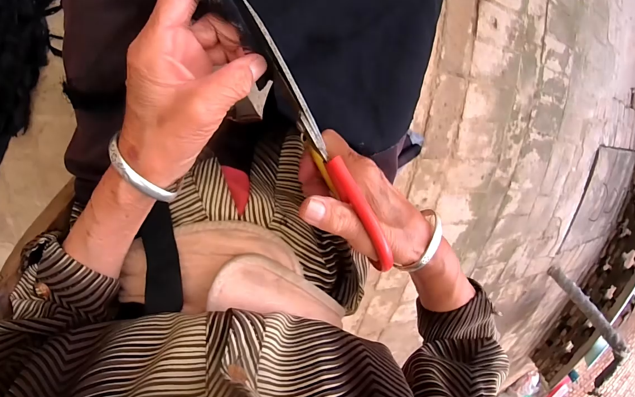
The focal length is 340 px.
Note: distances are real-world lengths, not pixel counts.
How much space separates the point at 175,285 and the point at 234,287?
0.05 meters

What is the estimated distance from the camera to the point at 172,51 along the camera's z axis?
0.16 metres

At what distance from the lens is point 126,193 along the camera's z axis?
184 mm

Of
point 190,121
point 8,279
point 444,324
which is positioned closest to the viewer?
point 190,121

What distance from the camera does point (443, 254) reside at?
263 mm

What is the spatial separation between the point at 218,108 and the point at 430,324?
0.29 meters

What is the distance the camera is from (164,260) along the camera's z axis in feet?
0.86

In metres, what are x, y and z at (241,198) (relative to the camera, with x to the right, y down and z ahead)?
(-0.064, 0.000, 0.287)

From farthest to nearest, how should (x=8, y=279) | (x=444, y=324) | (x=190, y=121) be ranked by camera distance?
1. (x=444, y=324)
2. (x=8, y=279)
3. (x=190, y=121)

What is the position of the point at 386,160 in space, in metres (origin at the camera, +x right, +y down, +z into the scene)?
(0.073, -0.038, 0.350)

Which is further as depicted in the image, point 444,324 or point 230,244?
point 444,324

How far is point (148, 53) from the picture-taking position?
153mm

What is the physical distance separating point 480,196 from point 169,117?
114.0cm

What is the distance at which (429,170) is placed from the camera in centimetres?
95.7

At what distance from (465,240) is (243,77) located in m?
1.20

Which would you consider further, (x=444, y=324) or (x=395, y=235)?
(x=444, y=324)

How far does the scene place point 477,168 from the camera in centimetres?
103.4

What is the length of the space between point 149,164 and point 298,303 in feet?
0.60

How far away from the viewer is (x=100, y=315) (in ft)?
0.73

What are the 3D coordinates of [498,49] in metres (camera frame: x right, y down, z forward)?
(0.553, -0.412, 0.836)

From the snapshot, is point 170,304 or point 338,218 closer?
point 338,218

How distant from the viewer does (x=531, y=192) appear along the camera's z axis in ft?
3.90

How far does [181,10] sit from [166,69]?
0.04 m
